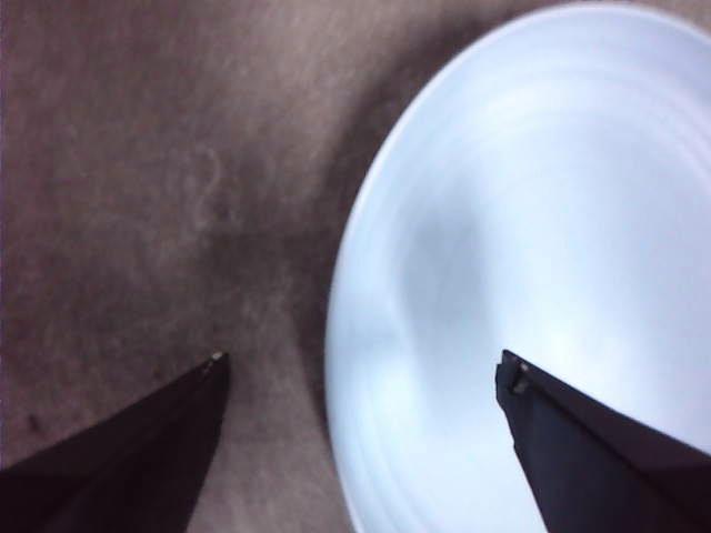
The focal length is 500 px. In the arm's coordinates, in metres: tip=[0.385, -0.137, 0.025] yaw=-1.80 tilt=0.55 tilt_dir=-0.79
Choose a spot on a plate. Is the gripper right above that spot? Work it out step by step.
Plate: pixel (531, 213)
Going straight down, the gripper lands at: (350, 364)
Offset right in the image: about 0.062 m
Offset up in the image: about 0.047 m
Image right, in the arm's axes = (cos(yaw), sin(yaw)) = (cos(-1.80), sin(-1.80)) = (-0.227, -0.974)
Image up, in the arm's axes = (-sin(yaw), cos(yaw)) = (0.974, -0.227)
Move = offset right * image right + offset up * image up = 0.062 * (-0.227, -0.974) + 0.047 * (0.974, -0.227) = (0.032, -0.071) m
New position = tip + move = (0.385, -0.137) + (0.032, -0.071) = (0.417, -0.208) m
Length of the move = sqrt(0.032^2 + (-0.071)^2) = 0.078 m
Lined up (within 0.02 m)? 0.078 >= 0.02, so no
